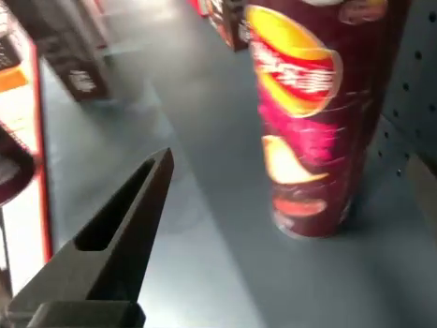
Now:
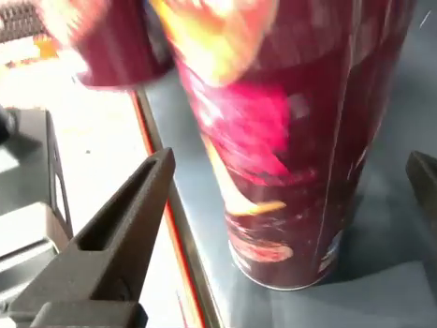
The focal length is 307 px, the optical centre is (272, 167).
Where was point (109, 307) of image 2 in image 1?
on the gripper
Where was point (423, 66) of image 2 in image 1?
hidden
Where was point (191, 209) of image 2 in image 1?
hidden
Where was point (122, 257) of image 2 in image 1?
on the gripper
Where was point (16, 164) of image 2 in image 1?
out of view
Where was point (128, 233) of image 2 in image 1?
on the gripper
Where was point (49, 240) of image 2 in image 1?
out of view
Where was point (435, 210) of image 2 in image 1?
on the gripper
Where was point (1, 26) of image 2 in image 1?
out of view
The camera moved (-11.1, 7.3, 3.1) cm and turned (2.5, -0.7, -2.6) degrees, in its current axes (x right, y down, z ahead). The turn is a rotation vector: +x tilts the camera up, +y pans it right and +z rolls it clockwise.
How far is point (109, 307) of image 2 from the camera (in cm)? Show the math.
In image 1: it moves with the camera, so can't triangulate
Depth by eye ≈ 6.1 cm
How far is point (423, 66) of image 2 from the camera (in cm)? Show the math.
In image 1: hidden, so can't triangulate
Depth by eye ≈ 32.3 cm
